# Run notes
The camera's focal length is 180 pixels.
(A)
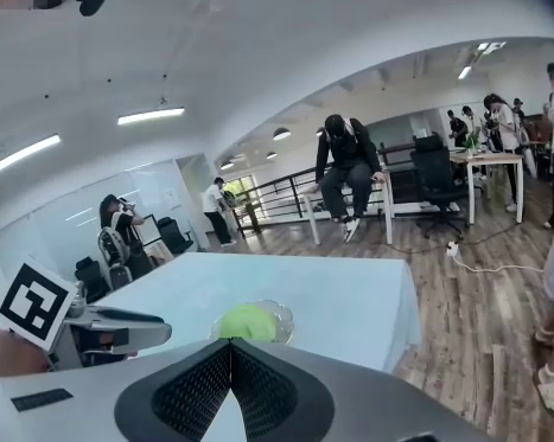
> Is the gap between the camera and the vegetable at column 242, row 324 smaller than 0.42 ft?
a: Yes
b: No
b
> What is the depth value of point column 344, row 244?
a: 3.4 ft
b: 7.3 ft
b
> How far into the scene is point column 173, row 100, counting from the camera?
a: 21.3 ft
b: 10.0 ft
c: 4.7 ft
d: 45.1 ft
b
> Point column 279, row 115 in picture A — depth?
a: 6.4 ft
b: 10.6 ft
b
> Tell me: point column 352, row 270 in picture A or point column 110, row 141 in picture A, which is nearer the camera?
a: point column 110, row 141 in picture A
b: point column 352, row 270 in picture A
b
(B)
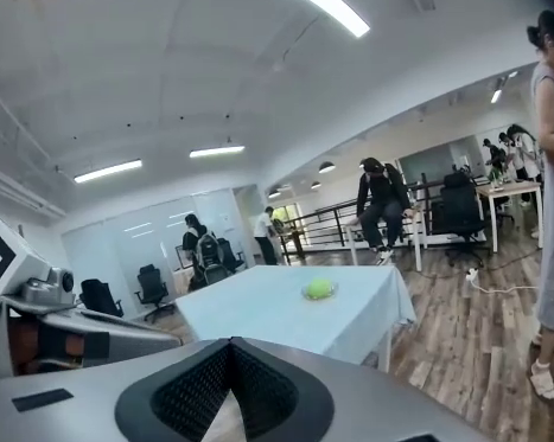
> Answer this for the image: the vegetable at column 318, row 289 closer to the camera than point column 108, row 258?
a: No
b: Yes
b
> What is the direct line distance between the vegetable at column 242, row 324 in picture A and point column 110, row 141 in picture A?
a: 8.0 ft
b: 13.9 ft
b
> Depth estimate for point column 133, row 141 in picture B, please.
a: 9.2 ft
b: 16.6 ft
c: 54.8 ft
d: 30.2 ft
a
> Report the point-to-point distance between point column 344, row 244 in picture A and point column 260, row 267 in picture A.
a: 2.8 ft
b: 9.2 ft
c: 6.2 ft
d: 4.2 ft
c
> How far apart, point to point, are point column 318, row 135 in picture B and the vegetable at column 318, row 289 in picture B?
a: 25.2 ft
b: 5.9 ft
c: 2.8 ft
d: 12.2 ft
d
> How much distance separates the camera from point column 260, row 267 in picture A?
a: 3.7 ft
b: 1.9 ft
b
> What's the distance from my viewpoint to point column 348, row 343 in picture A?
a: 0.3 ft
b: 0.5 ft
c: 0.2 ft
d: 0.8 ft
d
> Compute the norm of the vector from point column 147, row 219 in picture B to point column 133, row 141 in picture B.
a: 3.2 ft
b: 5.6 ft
b
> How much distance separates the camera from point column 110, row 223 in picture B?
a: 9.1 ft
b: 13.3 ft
a
